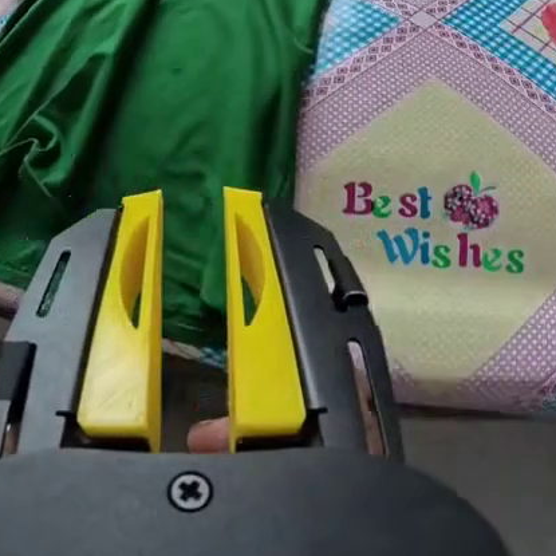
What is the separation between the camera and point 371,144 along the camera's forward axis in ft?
0.991

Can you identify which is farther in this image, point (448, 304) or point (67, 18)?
point (67, 18)

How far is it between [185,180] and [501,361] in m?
0.298

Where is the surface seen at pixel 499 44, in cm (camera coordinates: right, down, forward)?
(23.5, -21.4, 29.9)

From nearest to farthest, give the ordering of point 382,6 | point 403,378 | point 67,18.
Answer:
point 403,378 → point 382,6 → point 67,18

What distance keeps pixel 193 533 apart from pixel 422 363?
0.823ft

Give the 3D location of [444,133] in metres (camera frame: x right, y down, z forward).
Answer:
(0.146, -0.115, 0.292)

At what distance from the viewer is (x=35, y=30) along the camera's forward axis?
424 mm

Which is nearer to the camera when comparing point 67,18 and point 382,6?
point 382,6

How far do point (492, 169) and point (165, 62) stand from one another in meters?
0.344

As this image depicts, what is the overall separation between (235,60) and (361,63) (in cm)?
12.6

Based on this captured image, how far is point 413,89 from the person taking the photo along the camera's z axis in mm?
304

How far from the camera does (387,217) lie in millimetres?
297

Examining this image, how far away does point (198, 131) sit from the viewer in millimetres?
326

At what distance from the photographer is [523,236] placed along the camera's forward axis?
0.275m

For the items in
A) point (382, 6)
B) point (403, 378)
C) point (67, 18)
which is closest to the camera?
point (403, 378)

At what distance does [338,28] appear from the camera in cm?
33.2

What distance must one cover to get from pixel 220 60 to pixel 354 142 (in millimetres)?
165

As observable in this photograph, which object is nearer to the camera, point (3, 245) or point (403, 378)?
point (403, 378)

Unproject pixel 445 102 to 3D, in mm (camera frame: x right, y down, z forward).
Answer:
(155, -146, 297)

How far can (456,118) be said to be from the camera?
0.960 feet

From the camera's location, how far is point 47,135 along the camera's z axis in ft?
1.145

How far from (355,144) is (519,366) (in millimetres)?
219
